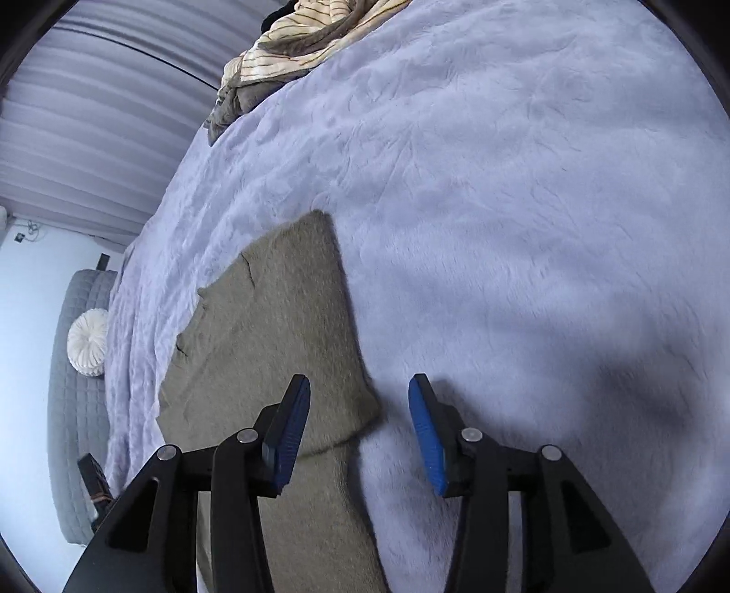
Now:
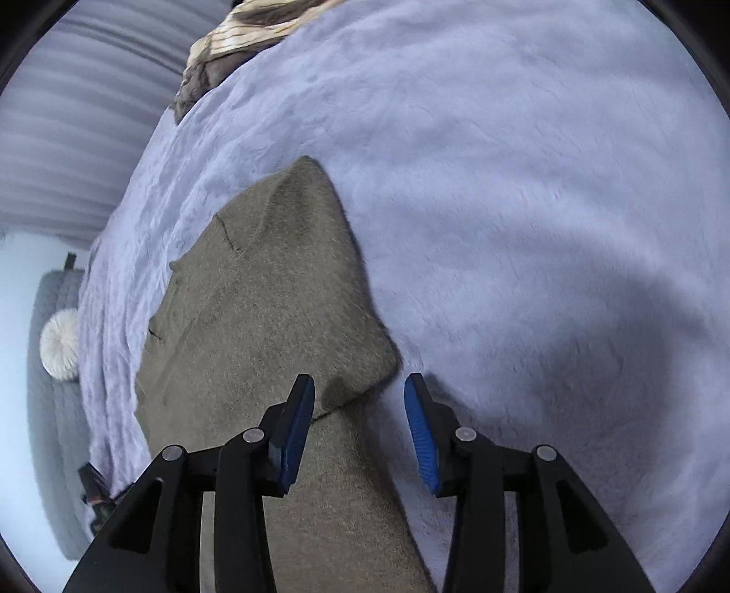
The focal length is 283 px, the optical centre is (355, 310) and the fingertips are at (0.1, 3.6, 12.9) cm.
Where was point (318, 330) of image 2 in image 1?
[315, 377]
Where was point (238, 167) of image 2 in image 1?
[261, 208]
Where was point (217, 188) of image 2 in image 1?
[242, 226]
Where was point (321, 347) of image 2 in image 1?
[317, 391]
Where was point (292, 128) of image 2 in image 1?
[309, 177]
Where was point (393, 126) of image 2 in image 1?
[399, 186]
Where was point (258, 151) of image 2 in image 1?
[279, 196]
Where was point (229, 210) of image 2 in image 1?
[253, 251]
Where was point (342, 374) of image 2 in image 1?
[332, 415]
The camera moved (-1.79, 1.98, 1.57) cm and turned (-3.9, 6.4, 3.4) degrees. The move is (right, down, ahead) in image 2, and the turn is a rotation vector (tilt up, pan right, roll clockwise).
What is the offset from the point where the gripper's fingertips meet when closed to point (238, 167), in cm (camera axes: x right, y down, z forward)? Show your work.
Same point in image 1: (261, 208)
Lens distortion: too large to triangulate
Depth by eye: about 20.8 cm
Right of the camera: about -10.1 cm
Down from the camera: about -12.5 cm
From the fingertips = (right, down, depth) - fingertips = (-10.1, -12.5, 20.8) - (0.1, 3.6, 12.9) = (-10.2, -16.1, 7.9) cm
Between the fingers? no
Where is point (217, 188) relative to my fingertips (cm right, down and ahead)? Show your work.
Same point in image 1: (242, 226)
Lens distortion: too large to triangulate
Depth by eye: about 22.6 cm
Right of the camera: about -13.0 cm
Down from the camera: about -11.5 cm
From the fingertips = (right, down, depth) - fingertips = (-13.0, -11.5, 22.6) - (0.1, 3.6, 12.9) = (-13.1, -15.1, 9.7) cm
Between the fingers? no
